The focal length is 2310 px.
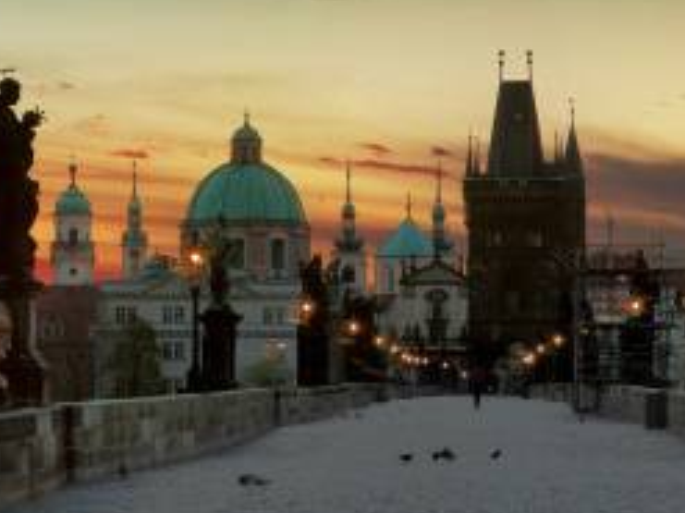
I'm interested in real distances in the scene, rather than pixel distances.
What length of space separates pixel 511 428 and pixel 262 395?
6998mm

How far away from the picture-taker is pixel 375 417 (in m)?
62.7

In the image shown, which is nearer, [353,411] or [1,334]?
[1,334]

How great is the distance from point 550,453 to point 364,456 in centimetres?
307

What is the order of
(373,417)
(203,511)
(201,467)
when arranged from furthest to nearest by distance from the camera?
(373,417)
(201,467)
(203,511)

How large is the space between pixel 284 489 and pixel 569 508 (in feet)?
13.6

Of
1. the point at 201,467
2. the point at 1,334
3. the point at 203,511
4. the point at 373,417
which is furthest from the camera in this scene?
the point at 373,417

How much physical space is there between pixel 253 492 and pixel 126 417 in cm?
452

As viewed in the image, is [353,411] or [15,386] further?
[353,411]

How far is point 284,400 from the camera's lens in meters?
50.7

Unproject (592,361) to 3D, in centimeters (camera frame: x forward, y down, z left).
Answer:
(7940, 363, -860)

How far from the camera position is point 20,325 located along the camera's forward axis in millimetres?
26934

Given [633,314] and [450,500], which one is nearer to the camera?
[450,500]

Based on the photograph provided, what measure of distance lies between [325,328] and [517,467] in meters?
41.5

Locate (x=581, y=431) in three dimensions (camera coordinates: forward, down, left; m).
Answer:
(47.58, 3.61, -4.93)

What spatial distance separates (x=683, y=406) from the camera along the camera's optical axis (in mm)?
43516

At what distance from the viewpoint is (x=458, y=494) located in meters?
23.7

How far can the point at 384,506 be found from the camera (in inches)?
858

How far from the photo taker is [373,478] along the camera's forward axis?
2705 cm

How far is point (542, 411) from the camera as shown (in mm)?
71010

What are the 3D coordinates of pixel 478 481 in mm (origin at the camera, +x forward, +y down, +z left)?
(26567, 2589, -1566)

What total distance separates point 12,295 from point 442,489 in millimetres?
5636

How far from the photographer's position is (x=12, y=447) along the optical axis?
21984 millimetres
